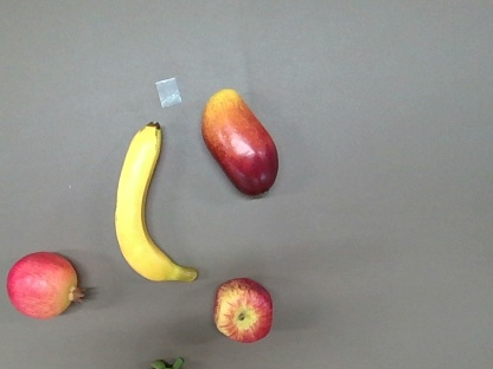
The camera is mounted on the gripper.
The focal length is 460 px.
Let's figure out how wide the apple at 243,308 is. Measure in cm.
Answer: 6.4
How far off is the banana from whoever took this picture? Measure in cm.
Answer: 53.0
